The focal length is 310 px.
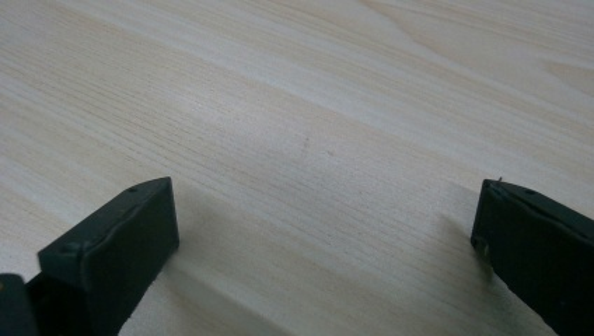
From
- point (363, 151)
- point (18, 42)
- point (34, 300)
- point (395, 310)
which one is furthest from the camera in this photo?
point (18, 42)

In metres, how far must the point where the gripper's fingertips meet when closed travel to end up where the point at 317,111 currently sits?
0.030

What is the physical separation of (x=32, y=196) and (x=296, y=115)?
98 mm

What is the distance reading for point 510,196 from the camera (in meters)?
0.072

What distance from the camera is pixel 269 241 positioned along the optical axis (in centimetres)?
9.8

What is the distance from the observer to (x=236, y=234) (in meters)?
0.099

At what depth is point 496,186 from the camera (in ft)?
0.252

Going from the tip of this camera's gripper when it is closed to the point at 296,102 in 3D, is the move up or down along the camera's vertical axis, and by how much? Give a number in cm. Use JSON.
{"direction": "up", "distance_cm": 3.3}

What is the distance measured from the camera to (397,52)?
0.135 meters

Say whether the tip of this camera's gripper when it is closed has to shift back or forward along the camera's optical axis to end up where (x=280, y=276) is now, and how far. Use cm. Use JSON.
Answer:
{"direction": "back", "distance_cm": 1.9}

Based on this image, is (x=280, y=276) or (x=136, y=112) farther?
(x=136, y=112)

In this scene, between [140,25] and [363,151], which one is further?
[140,25]

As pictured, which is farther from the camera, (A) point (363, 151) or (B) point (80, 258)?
(A) point (363, 151)

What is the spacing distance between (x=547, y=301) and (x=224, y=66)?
0.130 m

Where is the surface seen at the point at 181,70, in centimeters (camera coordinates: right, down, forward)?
(-5.0, -4.2, 13.1)

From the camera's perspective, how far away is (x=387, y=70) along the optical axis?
130 mm

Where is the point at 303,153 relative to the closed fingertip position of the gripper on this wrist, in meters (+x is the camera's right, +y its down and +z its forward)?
(-0.006, -0.012, 0.000)

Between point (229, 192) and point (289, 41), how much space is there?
0.077 meters

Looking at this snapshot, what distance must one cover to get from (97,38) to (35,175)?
7.0 centimetres

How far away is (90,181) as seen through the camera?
10.8cm

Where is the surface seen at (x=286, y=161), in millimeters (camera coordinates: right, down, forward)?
(-4, -2, 111)

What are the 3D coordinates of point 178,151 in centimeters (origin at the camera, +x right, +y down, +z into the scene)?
(-4.4, -0.6, 11.3)

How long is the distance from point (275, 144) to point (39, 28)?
130 mm

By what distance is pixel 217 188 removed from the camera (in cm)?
10.7

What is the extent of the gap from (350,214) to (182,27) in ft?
0.383

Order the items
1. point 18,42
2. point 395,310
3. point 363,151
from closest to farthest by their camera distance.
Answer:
point 395,310
point 363,151
point 18,42

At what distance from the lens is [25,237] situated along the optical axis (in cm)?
9.9
